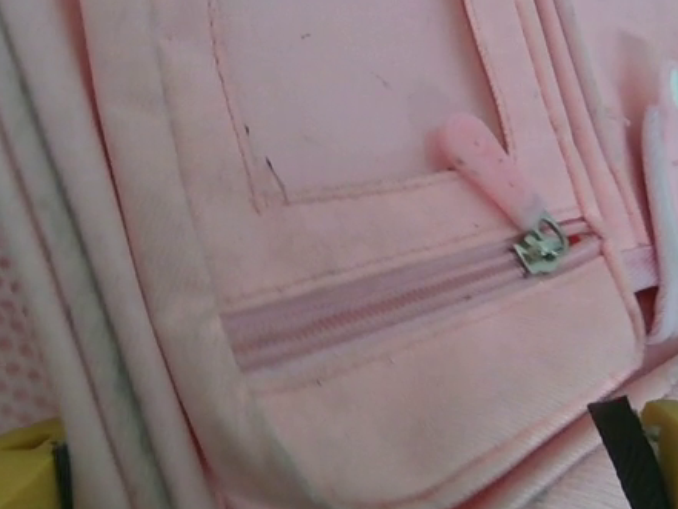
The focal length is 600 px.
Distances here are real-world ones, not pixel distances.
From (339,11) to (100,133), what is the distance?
2.47 inches

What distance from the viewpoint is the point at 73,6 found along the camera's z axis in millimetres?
86

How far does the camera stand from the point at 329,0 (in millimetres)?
125

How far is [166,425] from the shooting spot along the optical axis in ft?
0.280

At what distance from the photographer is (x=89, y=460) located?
8.4 centimetres

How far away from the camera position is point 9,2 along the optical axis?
79 mm

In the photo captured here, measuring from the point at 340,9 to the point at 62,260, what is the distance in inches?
3.11

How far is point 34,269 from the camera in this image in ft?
0.264

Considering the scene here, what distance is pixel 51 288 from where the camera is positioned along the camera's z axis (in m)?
0.081

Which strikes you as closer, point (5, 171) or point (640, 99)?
point (5, 171)

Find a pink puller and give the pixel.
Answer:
(483,165)

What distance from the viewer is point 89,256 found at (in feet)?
0.271

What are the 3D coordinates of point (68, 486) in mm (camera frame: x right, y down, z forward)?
(-35, 30, 82)

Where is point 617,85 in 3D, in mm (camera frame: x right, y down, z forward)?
(82, -50, 169)

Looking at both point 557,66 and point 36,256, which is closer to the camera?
point 36,256

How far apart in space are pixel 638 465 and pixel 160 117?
0.085 meters
